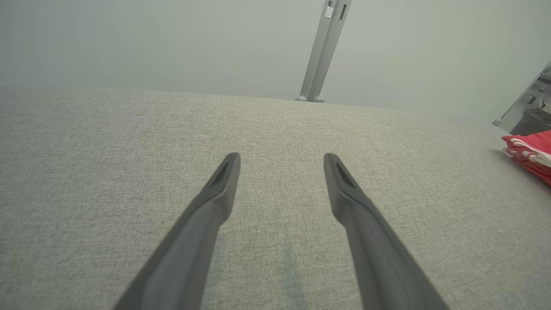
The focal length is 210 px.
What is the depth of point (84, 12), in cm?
42.5
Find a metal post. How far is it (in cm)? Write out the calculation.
Location: (324, 47)
Opposite edges: (312, 47), (334, 53)
Size in pixels = sqrt((334 - 312)**2 + (53 - 47)**2) = 23 px
Actual size ~ 6.7 cm
Depth = focal length * actual size / size in pixels = 210 * 6.7 / 23 = 61.2 cm
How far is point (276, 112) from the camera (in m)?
0.296
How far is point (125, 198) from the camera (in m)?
0.148
